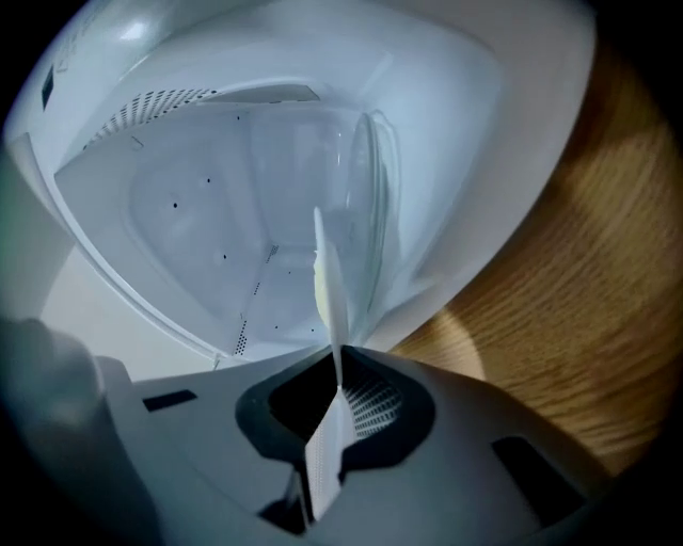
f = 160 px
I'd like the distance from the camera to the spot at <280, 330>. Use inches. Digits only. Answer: 10.1
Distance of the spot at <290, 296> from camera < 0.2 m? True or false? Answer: false
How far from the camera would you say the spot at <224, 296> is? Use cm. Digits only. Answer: 20.9
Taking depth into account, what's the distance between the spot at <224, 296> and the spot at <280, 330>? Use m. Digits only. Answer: 0.105
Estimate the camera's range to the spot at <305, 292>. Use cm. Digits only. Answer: 31.9
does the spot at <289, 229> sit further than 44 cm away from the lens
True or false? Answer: false
